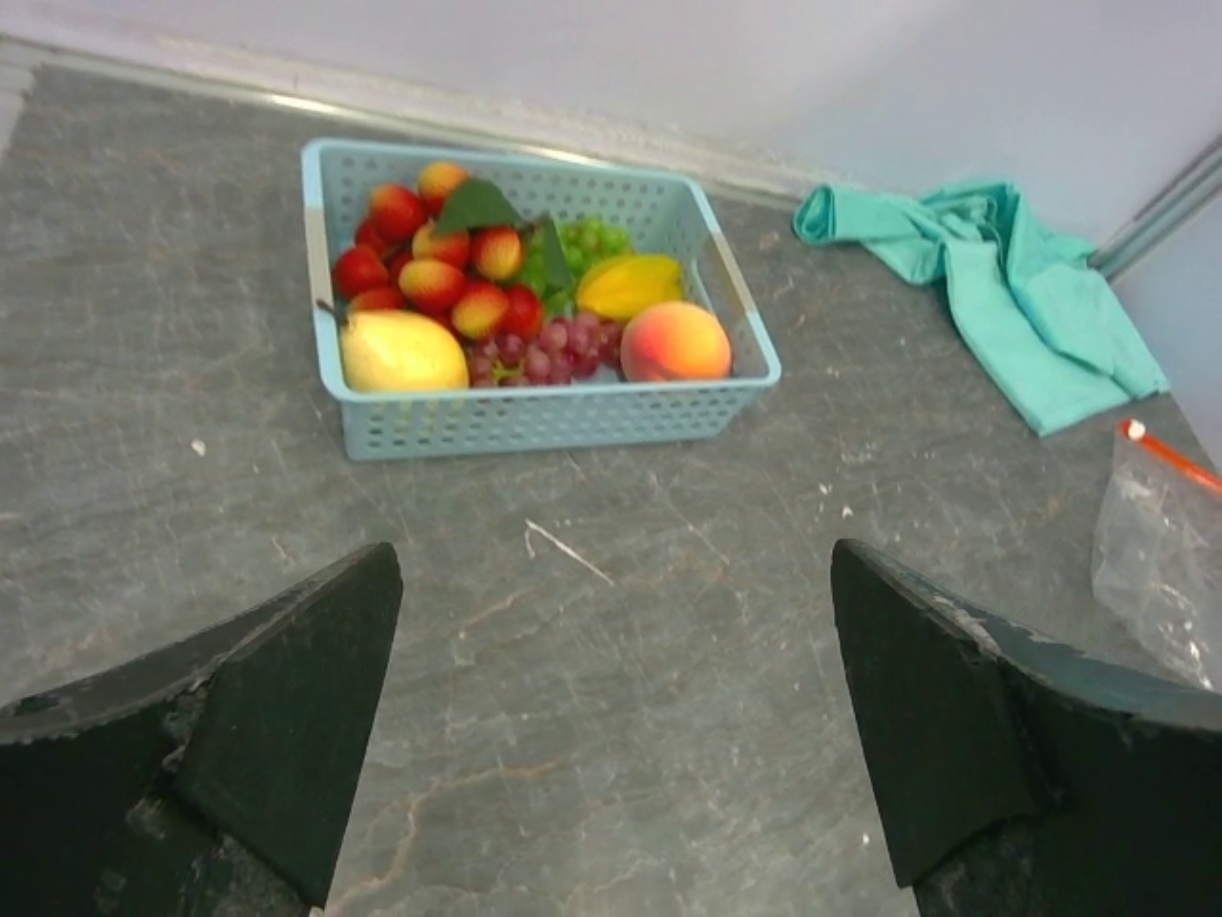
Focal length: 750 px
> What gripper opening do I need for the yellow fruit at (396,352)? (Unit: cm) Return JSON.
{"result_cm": 7.0}
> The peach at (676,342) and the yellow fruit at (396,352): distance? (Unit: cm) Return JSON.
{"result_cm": 18.5}
